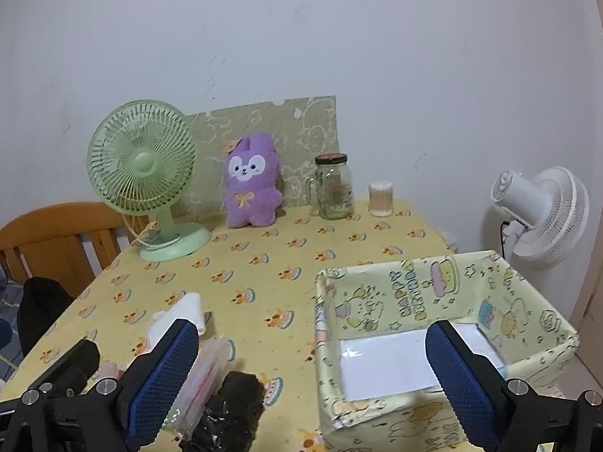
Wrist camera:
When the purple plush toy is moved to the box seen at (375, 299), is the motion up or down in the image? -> Down
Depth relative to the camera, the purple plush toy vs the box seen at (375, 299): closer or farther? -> Farther
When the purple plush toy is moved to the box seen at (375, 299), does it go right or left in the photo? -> Right
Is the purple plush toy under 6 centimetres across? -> No
